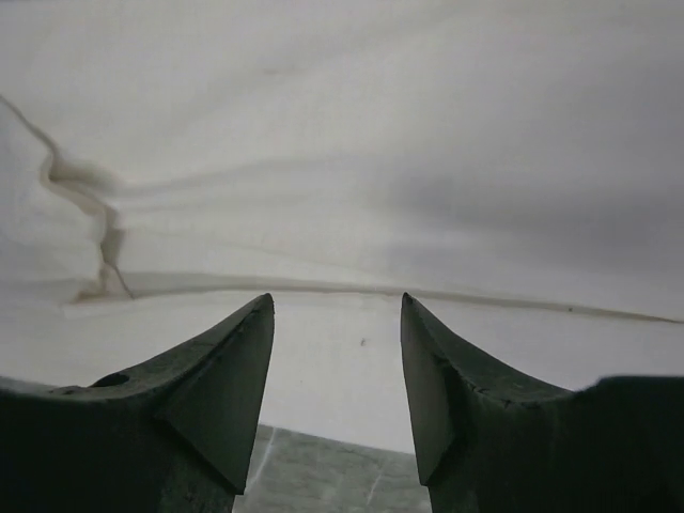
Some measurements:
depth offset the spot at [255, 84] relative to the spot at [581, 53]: 3.8cm
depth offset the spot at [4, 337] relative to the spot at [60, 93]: 8.6cm
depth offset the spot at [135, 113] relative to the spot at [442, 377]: 14.9cm
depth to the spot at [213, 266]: 24.9cm
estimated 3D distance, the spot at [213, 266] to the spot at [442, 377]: 19.7cm
